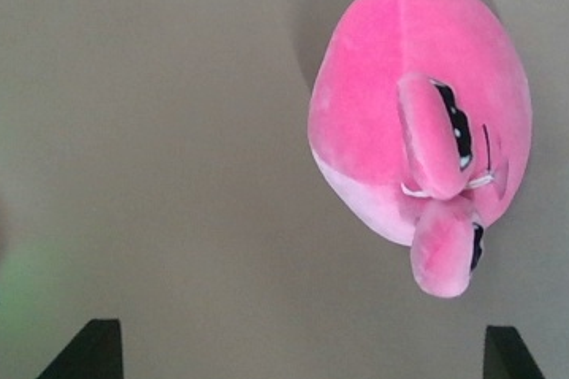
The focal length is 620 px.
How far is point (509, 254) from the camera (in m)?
0.499
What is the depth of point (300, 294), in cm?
55.8
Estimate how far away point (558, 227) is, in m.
0.483
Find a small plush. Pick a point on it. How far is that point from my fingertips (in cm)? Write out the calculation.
Where the fingertips would meet: at (303, 362), depth ≈ 16.4 cm
Small plush: at (420, 103), depth ≈ 30.6 cm
Ahead = object depth - fingertip depth = 30.6 - 16.4 = 14.2 cm
Right of the fingertips ≈ 4.9 cm
Down from the fingertips ≈ -7.5 cm
Straight-line distance = √(ahead² + right² + down²) = √(14.2² + 4.9² + (-7.5)²) = 16.8 cm
